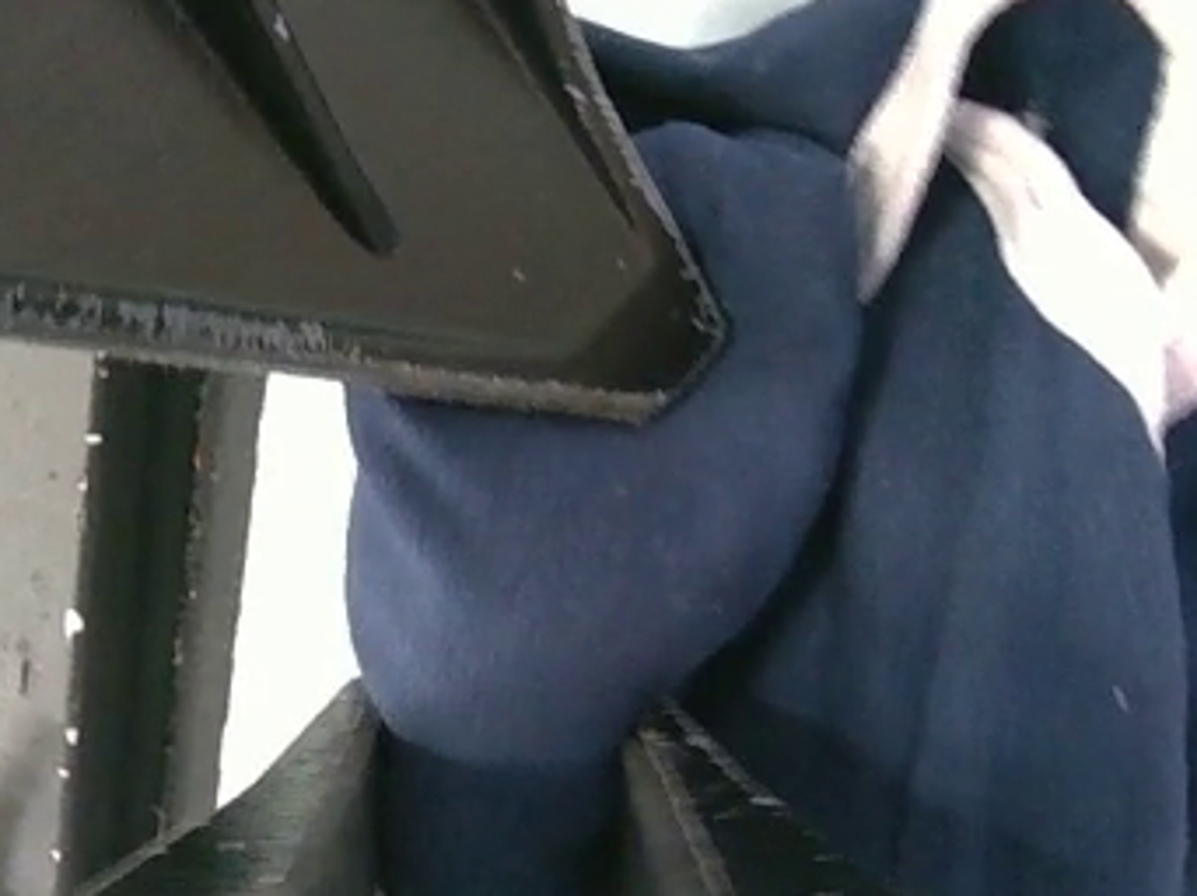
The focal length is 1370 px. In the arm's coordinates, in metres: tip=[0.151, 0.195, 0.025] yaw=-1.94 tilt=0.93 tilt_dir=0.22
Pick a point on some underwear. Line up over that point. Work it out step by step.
Underwear: pixel (1020, 586)
Spot straight below the gripper: (587, 678)
Gap right in the image ≈ 0.056 m
Gap up in the image ≈ 0.019 m
Image right, in the arm's axes = (cos(yaw), sin(yaw)) = (cos(-1.94), sin(-1.94)) = (-0.361, -0.933)
Image up, in the arm's axes = (-sin(yaw), cos(yaw)) = (0.933, -0.361)
Move = gap right × image right + gap up × image up = 0.056 × (-0.361, -0.933) + 0.019 × (0.933, -0.361) = (-0.002, -0.059) m
Target = tip + move = (0.151, 0.195) + (-0.002, -0.059) = (0.149, 0.136) m
Distance to move = √((-0.002)² + (-0.059)²) = 0.059 m
Lined up before moving (within 0.02 m)? 0.059 ≥ 0.02, so no
